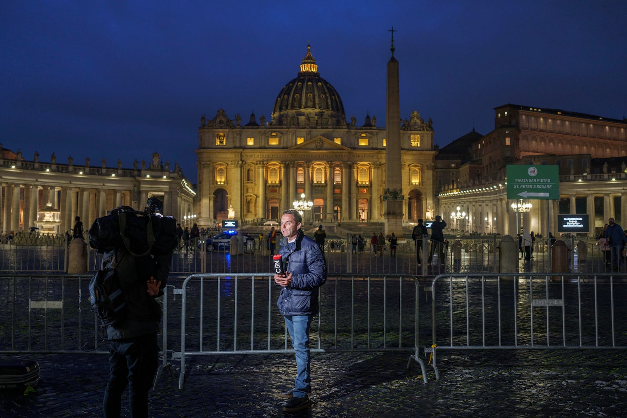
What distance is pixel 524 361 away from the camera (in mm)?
7012

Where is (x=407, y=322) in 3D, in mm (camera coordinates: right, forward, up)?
(1571, 9594, -1896)

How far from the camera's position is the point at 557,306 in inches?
443

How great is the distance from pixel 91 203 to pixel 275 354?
56293mm

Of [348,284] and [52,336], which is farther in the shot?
[348,284]

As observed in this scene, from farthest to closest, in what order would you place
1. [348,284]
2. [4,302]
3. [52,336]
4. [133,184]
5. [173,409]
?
[133,184] → [348,284] → [4,302] → [52,336] → [173,409]

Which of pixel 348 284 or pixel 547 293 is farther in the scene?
pixel 348 284

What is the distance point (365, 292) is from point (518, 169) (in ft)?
30.8

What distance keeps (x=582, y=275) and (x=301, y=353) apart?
4.37m

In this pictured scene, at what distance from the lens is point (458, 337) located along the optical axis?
832cm

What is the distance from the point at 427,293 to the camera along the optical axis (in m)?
12.8

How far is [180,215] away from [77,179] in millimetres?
16399

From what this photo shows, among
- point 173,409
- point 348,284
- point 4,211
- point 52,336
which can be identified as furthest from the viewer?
point 4,211

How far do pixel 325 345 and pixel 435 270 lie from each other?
12.5m

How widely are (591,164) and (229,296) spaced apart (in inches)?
2716

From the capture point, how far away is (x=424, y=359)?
707 centimetres

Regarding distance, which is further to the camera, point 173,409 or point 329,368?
point 329,368

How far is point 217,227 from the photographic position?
6575cm

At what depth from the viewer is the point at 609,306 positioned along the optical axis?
11344 millimetres

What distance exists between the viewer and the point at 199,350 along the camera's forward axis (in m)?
7.36

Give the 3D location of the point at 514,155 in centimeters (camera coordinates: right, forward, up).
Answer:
(2777, 7925, 742)

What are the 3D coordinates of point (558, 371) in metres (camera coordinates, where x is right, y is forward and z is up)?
(2.79, 6.51, -1.84)

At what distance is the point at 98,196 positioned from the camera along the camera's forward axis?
190 feet
